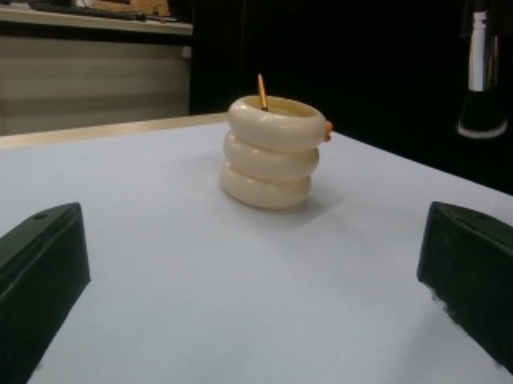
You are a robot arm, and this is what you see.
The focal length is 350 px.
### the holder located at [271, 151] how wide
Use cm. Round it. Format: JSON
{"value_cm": 10}

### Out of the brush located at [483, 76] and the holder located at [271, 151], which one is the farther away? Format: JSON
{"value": "holder"}

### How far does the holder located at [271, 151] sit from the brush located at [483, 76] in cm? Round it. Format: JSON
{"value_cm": 17}

